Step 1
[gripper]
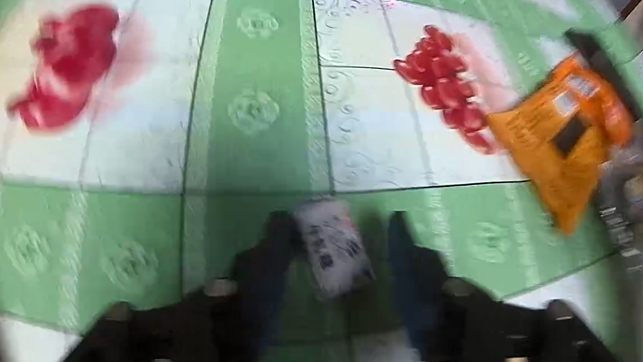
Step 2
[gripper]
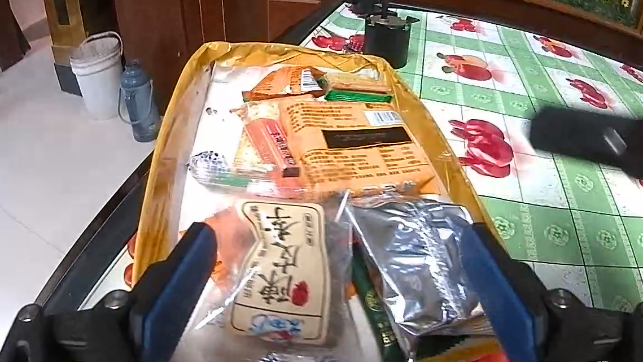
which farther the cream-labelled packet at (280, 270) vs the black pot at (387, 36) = The black pot.
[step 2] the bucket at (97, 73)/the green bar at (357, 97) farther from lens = The bucket.
